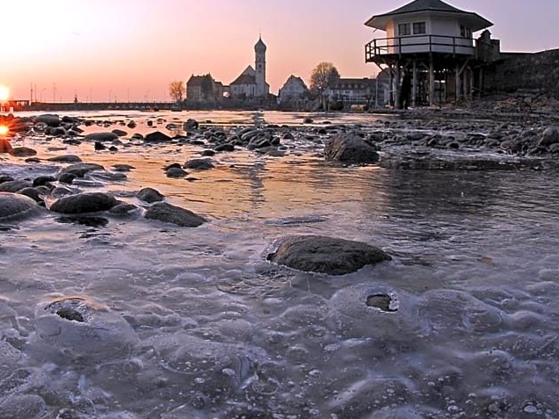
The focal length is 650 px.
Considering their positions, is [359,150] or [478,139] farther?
[478,139]

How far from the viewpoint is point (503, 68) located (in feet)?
124

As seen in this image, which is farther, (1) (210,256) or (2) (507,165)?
(2) (507,165)

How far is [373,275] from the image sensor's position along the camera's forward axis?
3.82 m

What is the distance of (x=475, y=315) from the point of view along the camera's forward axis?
3.12 m

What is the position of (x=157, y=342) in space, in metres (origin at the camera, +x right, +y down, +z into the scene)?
(-0.52, 0.57, 2.78)

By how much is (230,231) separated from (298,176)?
3.83 m

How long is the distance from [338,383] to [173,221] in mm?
3190

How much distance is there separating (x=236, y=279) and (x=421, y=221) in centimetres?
238

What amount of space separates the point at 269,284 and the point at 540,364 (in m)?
1.55

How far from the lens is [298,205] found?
643cm

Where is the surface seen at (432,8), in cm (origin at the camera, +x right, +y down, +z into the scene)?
(852, -1119, 3593)

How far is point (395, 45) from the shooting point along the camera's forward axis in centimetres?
3699

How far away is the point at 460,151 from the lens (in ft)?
42.7

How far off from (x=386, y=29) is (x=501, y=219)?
35.7m

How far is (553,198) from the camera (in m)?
6.79

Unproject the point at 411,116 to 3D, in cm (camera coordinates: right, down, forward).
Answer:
(617, -435, 3020)

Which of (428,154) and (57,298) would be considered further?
(428,154)

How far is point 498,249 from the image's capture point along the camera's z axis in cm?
452

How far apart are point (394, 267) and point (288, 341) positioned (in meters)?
1.39

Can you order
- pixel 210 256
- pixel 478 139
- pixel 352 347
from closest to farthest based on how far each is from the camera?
pixel 352 347 → pixel 210 256 → pixel 478 139

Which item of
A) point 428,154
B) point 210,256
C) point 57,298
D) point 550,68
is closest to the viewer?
point 57,298

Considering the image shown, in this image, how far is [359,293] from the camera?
3.45 m
